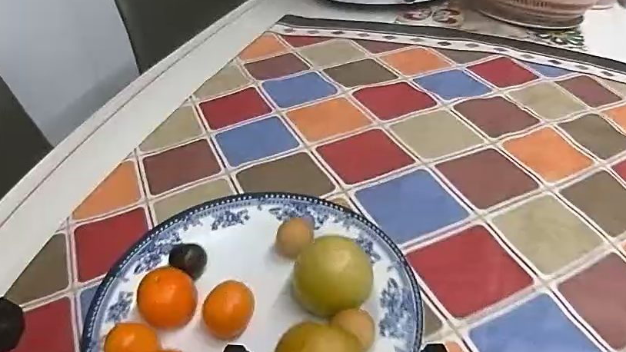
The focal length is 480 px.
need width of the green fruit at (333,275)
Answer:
The breadth of the green fruit at (333,275) is about 4.9 centimeters.
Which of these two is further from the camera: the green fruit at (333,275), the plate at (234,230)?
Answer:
Of the green fruit at (333,275) and the plate at (234,230), the one with the larger depth is the plate.
